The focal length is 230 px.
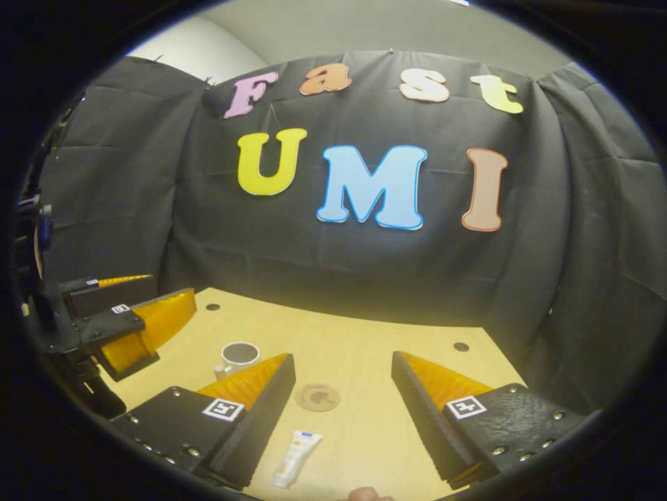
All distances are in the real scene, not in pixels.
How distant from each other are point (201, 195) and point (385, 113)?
0.797 metres

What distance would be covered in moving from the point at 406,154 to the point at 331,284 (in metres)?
0.524

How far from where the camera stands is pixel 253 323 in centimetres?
66.9

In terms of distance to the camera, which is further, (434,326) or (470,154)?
(434,326)

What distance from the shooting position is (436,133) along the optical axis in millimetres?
567

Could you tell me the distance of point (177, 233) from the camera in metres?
0.857

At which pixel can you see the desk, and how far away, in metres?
[359, 348], 0.572 metres

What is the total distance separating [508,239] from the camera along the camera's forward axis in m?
0.548

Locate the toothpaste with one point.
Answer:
(295, 458)

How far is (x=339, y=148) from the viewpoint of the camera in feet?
2.144

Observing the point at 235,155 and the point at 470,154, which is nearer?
the point at 470,154

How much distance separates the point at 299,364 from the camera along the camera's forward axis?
1.581 ft

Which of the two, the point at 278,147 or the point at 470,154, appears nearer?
the point at 470,154

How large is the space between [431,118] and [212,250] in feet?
3.215

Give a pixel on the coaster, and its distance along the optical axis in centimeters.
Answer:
(317, 397), 36.3 centimeters

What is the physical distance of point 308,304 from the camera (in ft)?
2.426

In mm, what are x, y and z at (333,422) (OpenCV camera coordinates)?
(-7, 355, 291)

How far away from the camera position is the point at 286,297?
757mm

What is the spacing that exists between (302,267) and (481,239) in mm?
584

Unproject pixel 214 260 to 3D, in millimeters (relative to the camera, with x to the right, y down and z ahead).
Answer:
(-490, 44, 822)

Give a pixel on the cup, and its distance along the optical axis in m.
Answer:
(240, 355), 0.402 m
